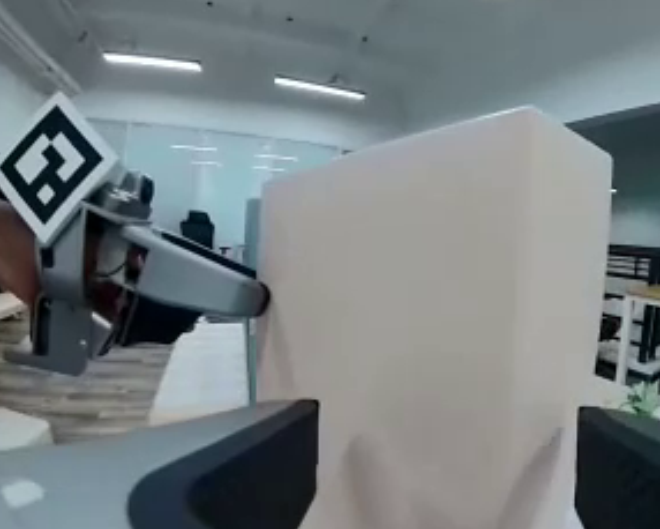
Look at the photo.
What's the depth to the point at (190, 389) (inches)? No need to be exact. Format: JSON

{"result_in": 24}

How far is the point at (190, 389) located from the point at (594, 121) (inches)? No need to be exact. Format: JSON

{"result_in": 128}

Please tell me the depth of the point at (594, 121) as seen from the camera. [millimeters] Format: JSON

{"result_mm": 2219}

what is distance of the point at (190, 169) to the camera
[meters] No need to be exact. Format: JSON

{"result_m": 5.31}

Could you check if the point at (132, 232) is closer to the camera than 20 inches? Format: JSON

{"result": true}

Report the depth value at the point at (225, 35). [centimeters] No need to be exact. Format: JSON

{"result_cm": 448}

